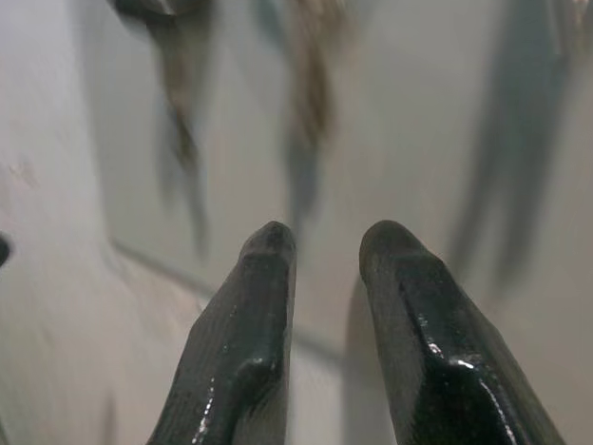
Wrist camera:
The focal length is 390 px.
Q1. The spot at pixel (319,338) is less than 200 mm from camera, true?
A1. yep

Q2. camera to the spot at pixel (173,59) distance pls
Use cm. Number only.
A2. 14

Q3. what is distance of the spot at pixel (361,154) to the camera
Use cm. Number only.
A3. 10

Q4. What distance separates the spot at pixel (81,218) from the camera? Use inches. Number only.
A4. 10

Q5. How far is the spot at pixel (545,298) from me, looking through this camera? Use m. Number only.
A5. 0.08

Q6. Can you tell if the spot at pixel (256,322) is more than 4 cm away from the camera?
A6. yep

